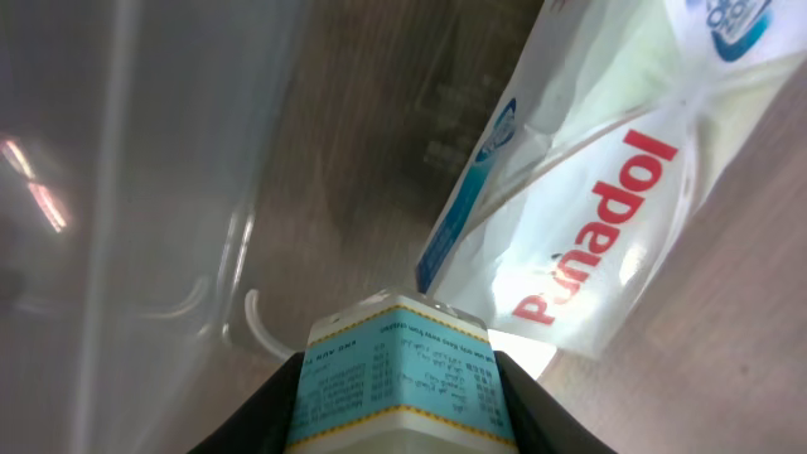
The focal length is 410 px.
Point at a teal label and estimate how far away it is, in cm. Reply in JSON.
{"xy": [401, 363], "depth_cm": 6.9}
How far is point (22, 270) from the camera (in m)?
0.13
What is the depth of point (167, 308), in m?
0.13
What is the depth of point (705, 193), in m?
0.08
